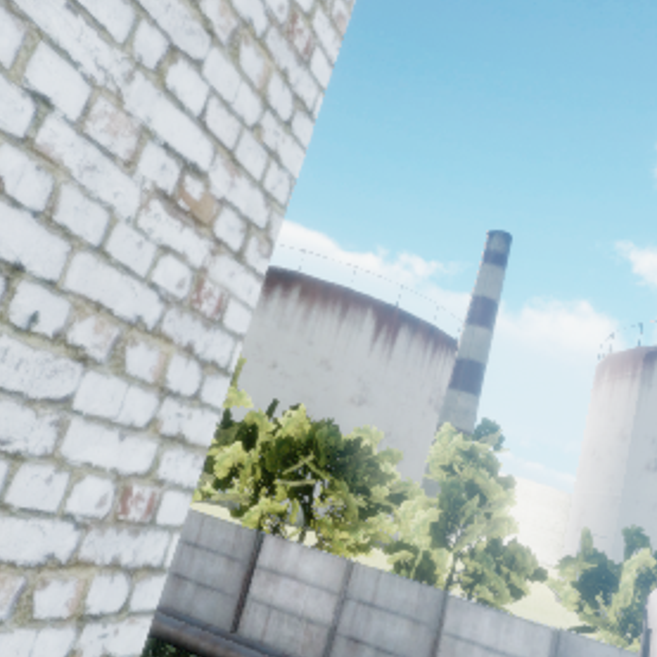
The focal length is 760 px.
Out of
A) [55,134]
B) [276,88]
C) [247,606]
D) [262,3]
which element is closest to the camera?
[55,134]

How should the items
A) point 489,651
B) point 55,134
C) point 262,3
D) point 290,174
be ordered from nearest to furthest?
point 55,134, point 262,3, point 290,174, point 489,651

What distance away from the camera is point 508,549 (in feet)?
78.0

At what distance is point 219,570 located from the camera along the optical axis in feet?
77.5

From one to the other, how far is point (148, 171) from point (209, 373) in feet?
4.86

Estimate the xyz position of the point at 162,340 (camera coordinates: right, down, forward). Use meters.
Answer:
(-0.96, 0.04, 4.53)

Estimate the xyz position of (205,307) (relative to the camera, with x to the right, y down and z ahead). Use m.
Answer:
(-0.77, -0.16, 4.85)

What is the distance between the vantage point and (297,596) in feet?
74.2

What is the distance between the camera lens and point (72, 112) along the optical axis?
140 inches

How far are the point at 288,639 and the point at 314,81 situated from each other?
1984 centimetres

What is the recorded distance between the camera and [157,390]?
4.59 metres

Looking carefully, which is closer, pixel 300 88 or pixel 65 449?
pixel 65 449

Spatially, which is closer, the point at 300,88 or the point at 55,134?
the point at 55,134

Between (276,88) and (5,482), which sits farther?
(276,88)

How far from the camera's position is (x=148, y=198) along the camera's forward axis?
4163mm

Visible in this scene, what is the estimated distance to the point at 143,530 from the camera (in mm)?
4739

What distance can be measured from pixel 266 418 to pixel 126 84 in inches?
1022

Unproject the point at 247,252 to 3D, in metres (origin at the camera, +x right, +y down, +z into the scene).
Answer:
(-0.54, -0.54, 5.18)

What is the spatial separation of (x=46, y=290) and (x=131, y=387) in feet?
2.96

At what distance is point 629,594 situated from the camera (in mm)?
21955

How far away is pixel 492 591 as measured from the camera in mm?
23105

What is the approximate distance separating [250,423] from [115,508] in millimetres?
25632

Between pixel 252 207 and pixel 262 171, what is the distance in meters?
0.26
